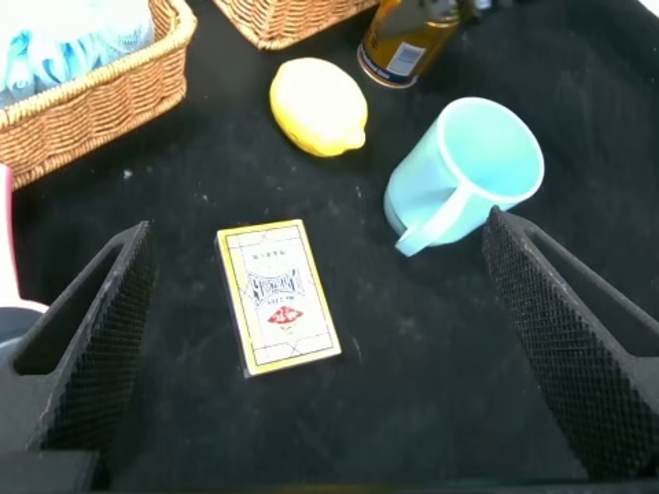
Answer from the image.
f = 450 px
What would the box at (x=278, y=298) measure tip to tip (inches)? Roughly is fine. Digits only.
4

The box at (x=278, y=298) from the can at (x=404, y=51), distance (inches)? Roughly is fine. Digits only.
10

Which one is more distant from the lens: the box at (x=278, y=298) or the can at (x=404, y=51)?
can

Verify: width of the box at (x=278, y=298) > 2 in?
Yes.

